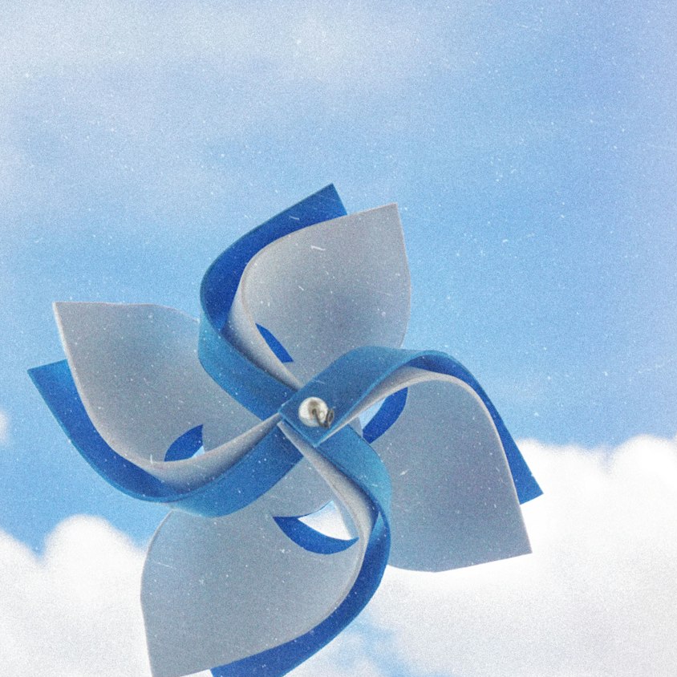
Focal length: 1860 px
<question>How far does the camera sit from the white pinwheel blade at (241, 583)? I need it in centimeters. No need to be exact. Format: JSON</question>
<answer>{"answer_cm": 61}</answer>
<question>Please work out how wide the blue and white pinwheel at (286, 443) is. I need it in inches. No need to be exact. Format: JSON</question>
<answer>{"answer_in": 6}</answer>
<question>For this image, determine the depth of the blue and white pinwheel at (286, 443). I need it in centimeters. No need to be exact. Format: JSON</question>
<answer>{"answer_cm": 61}</answer>
